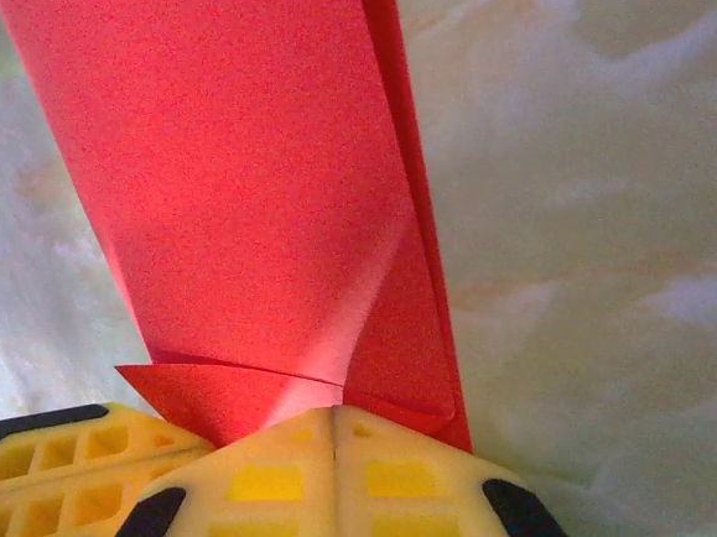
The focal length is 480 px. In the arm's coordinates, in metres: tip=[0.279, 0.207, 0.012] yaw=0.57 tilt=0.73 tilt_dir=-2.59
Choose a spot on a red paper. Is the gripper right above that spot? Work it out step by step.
Red paper: at (223, 84)
Spot straight below the gripper: (340, 422)
Error right in the picture: about -0.021 m
Error up in the picture: about 0.063 m
Picture right, in the arm's axes = (cos(yaw), sin(yaw)) = (cos(0.57), sin(0.57)) = (0.842, 0.540)
Picture up, in the arm's axes = (-sin(yaw), cos(yaw)) = (-0.540, 0.842)
Move = error right * picture right + error up * picture up = -0.021 * (0.842, 0.540) + 0.063 * (-0.540, 0.842) = (-0.052, 0.042) m
Target = tip + move = (0.279, 0.207) + (-0.052, 0.042) = (0.227, 0.249) m
Distance to move = sqrt((-0.052)^2 + 0.042^2) = 0.067 m
Lined up (within 0.02 m)? 0.067 >= 0.02, so no
